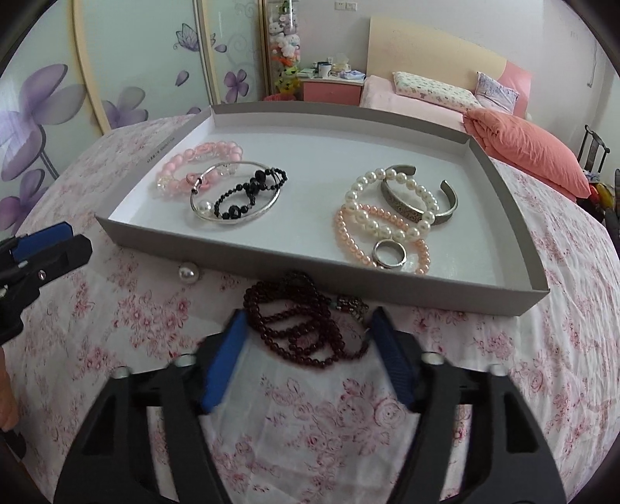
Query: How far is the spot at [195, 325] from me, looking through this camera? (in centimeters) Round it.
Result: That's 12 centimeters.
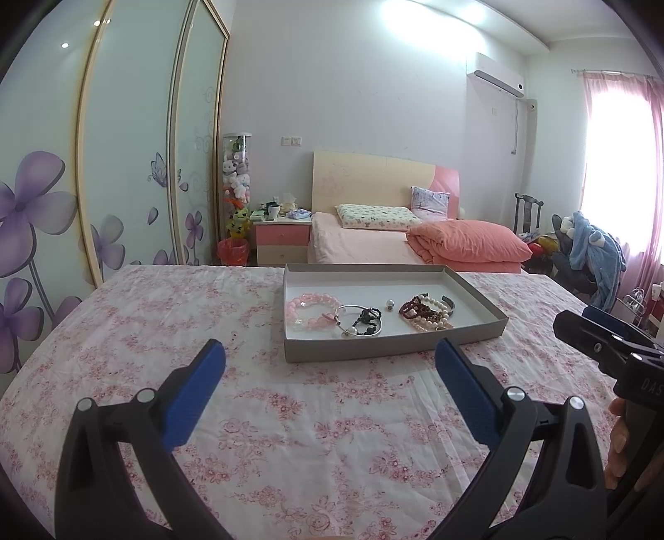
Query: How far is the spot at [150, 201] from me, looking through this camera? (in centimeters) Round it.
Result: That's 107 centimeters.
